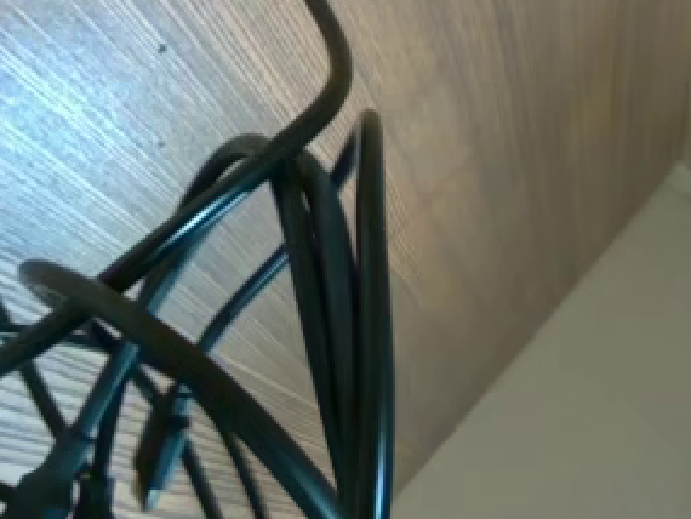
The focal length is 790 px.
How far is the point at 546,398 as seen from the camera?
943 mm

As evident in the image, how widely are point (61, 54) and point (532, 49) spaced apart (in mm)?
346

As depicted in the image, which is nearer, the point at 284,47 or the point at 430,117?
the point at 284,47

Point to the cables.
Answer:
(372, 335)

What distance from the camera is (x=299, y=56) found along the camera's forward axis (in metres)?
0.385

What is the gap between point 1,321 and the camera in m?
0.347

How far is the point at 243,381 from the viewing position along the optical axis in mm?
527

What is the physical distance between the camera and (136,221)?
37.1 cm

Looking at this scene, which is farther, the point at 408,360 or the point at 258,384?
the point at 408,360

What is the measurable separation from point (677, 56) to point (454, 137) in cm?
33.9

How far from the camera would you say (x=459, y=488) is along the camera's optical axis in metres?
0.944

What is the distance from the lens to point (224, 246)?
429mm

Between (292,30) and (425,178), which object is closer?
(292,30)

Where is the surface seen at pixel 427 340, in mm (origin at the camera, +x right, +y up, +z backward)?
(77, -75, -723)

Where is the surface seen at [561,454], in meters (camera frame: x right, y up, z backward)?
(0.257, -0.233, -0.917)

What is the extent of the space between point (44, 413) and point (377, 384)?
0.347m

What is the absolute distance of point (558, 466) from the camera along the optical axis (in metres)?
0.914
